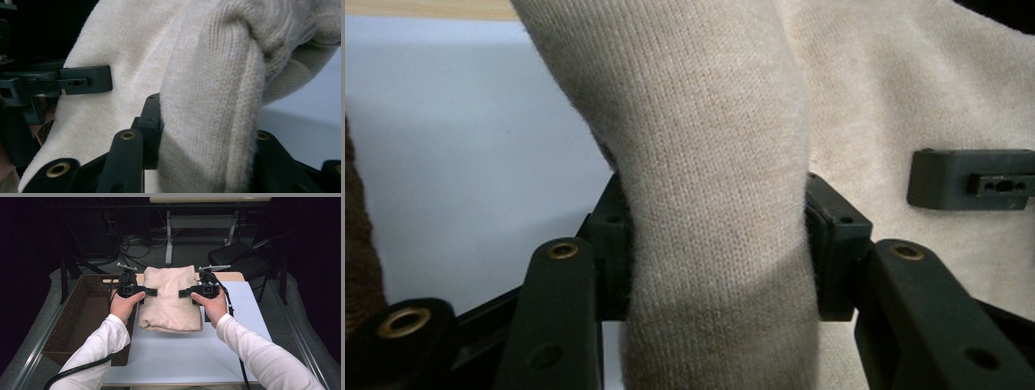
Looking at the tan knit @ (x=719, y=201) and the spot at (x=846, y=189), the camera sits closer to the tan knit @ (x=719, y=201).
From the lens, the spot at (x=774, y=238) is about 3 in away.
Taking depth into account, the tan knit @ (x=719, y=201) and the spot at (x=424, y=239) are 9 in apart.
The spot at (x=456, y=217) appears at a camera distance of 10 in.
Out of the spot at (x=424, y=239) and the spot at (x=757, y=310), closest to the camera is the spot at (x=757, y=310).
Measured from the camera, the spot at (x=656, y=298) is 3 in away.
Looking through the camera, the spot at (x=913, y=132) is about 5 in away.
